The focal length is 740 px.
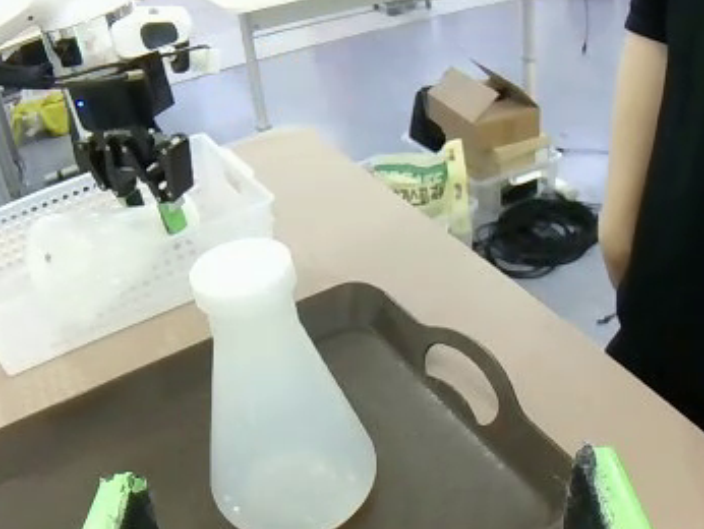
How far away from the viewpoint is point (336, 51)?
4185 millimetres

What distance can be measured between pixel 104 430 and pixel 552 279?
181.2 centimetres

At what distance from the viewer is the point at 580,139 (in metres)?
2.85

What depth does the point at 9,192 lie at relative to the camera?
2350 mm

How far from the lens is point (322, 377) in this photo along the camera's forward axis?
39.5 centimetres

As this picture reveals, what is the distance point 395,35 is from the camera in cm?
433.3

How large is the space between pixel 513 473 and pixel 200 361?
250 millimetres

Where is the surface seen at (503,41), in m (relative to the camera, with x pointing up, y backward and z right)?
(1.276, -4.022, 0.860)

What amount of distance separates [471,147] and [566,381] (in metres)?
1.77

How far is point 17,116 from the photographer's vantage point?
356.6 centimetres

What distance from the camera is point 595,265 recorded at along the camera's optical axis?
7.178 ft

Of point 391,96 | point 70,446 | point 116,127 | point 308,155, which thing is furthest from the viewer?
point 391,96

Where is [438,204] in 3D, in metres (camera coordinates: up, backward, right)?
(0.169, -2.057, 0.242)

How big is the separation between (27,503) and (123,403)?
105 mm

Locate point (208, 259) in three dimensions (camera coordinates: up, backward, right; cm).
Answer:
(0.3, -36.7, -7.2)

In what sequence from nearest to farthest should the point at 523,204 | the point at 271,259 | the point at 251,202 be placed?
the point at 271,259, the point at 251,202, the point at 523,204

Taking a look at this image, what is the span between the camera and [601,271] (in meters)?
2.16

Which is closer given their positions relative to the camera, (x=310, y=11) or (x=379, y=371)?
(x=379, y=371)

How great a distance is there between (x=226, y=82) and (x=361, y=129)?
3.839 ft

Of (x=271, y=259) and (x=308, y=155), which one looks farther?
(x=308, y=155)

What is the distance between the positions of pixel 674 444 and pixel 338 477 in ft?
0.73

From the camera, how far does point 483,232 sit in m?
2.29

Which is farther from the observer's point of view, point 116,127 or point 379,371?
point 116,127
